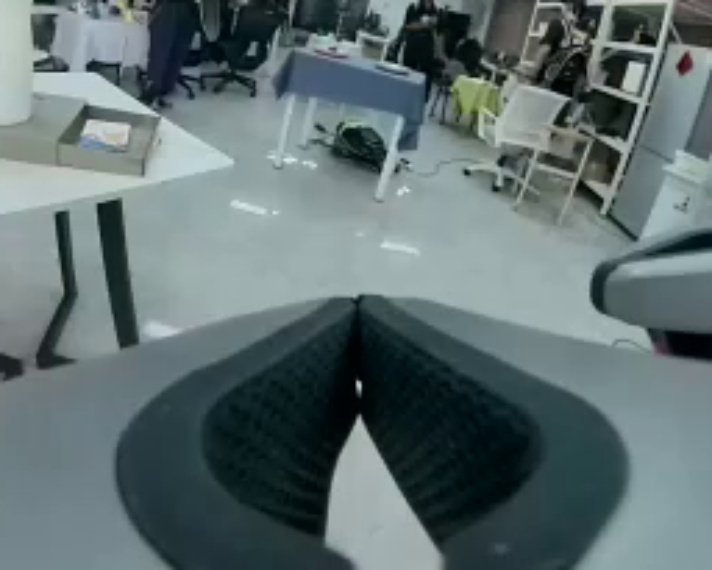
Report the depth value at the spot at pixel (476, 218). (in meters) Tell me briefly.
Depth: 2.77 m.
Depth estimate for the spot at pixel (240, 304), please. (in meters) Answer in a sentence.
I'd say 1.62 m.
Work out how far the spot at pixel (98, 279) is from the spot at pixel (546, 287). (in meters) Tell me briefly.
Around 2.08 m.
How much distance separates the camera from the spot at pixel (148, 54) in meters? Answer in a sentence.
The spot at pixel (148, 54) sits about 2.62 m away.
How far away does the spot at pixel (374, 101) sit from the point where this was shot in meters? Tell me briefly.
2.22 m, roughly.
